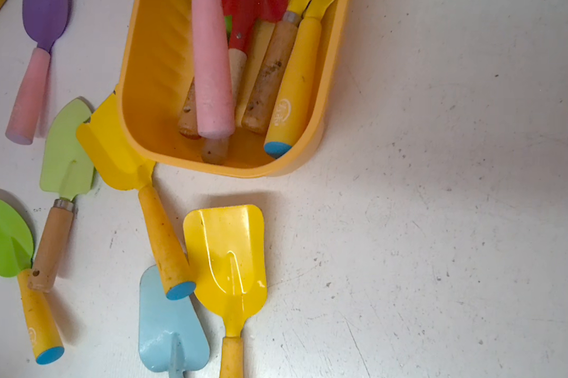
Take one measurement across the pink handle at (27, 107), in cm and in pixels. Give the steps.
Real size ≈ 10.4 cm
Opposite edges: (17, 142), (44, 51)
Apparent size = √((44 - 17)² + (142 - 51)²) = 95 px
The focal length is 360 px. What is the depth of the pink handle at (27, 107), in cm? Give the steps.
Distance = focal length × real size / apparent size = 360 × 10.4 / 95 = 39.4 cm
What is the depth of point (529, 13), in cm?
23.7
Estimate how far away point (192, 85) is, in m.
0.33
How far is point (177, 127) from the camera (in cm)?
32.7
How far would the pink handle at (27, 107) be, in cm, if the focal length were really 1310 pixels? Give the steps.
Distance = focal length × real size / apparent size = 1310 × 10.4 / 95 = 143.4 cm
